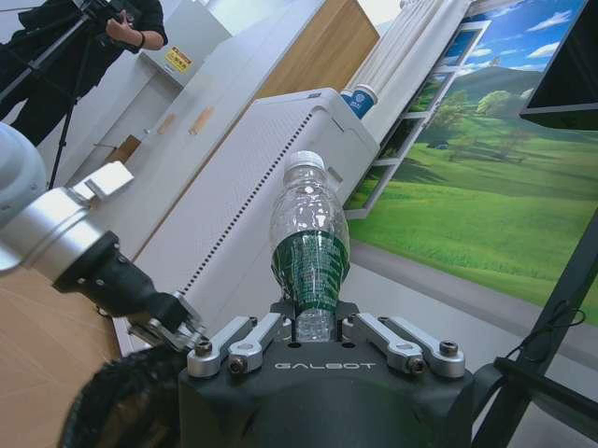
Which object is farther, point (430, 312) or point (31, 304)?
point (31, 304)

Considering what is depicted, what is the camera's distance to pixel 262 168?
3.662 ft

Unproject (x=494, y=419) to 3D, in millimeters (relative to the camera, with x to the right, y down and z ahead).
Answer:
(379, 364, 683)

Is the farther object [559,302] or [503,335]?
[503,335]

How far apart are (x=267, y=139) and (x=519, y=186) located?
0.778 m

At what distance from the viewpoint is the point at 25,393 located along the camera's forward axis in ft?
2.543

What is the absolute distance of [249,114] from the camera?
149.2cm

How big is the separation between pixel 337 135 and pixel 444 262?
1.658 ft

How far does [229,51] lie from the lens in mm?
2425

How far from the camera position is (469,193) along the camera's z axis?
1.158m

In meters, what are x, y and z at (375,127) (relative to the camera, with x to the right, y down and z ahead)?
(0.341, -0.418, 1.532)

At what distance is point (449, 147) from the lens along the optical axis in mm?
1324

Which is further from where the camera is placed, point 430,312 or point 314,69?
point 314,69

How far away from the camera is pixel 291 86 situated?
1.671 m

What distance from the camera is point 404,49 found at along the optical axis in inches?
65.67

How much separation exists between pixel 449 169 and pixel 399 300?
0.501 meters

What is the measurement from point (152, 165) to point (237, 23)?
2042 mm
